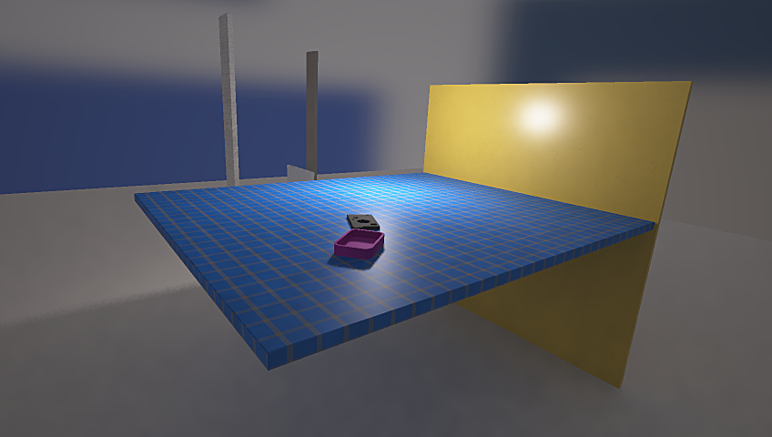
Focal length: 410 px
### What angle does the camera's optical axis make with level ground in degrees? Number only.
15

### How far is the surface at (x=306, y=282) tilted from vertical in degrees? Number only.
90

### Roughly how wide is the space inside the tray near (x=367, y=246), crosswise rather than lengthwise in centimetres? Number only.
8.3

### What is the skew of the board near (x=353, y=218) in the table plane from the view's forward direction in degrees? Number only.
13

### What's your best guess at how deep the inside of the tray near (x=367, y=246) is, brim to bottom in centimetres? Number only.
2.0

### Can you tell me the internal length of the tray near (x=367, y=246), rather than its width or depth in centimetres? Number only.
13.4

